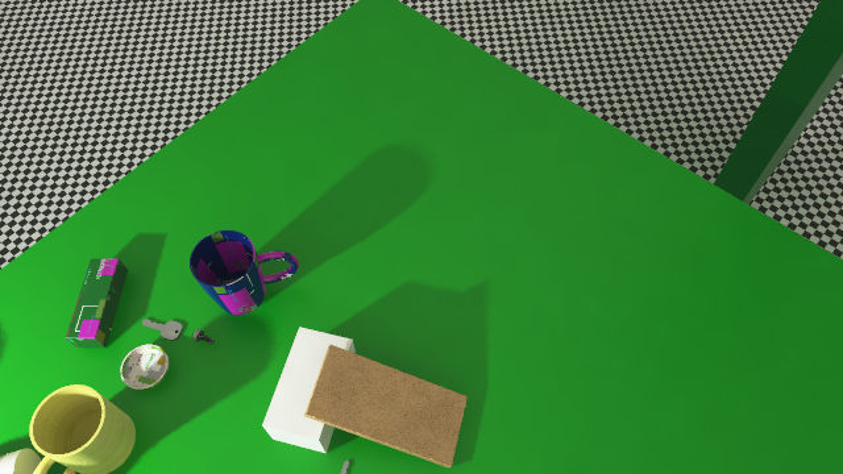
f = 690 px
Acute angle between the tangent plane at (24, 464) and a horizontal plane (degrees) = 90
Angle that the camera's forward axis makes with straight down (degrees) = 31
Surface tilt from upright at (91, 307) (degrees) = 90
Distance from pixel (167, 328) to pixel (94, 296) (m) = 0.091
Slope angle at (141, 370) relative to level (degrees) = 0
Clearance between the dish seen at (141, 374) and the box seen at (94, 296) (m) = 0.035
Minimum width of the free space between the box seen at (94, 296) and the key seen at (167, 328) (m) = 0.035
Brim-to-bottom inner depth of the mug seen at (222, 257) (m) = 0.080
